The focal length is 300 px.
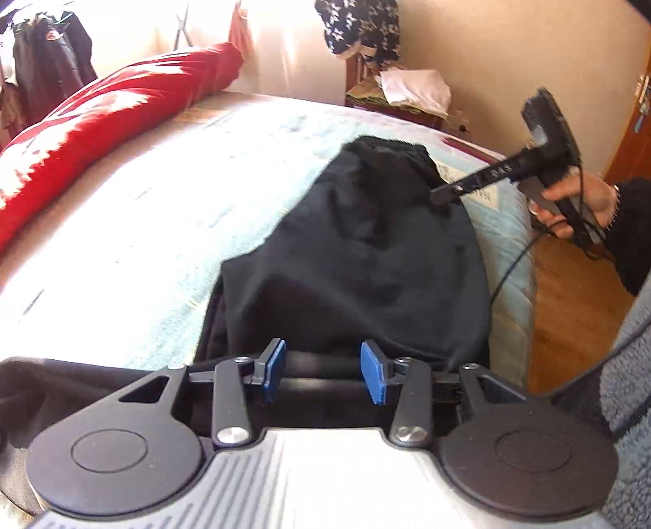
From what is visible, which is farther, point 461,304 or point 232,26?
point 232,26

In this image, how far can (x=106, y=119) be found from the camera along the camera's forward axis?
448mm

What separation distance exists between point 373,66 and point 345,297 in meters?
1.273

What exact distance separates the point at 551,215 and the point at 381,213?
21.1cm

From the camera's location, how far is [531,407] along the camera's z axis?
0.058 meters

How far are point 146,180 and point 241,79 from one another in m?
1.755

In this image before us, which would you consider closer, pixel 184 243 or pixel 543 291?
pixel 184 243

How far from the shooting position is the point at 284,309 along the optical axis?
27.0 centimetres

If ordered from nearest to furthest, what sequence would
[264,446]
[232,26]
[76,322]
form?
[264,446] → [76,322] → [232,26]

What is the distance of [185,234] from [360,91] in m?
1.042

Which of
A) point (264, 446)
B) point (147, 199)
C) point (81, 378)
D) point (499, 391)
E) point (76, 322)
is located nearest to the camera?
point (264, 446)

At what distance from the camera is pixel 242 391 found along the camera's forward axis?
0.262 feet

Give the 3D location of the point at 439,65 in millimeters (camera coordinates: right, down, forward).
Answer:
(562, -1014, 1129)

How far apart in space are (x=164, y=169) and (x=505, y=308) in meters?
0.544

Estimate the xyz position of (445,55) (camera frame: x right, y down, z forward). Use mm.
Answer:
(585, -1044, 1078)

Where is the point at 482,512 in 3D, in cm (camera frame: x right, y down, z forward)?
(2.7, 4.0, 3.4)

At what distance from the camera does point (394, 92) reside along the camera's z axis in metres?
0.972

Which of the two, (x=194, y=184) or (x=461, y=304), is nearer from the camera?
(x=461, y=304)

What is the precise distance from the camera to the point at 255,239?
33.3 centimetres

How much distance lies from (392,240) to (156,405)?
30.7 centimetres

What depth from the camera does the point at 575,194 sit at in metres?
0.242

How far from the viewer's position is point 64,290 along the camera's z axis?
28.2 centimetres

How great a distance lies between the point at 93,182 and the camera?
428mm
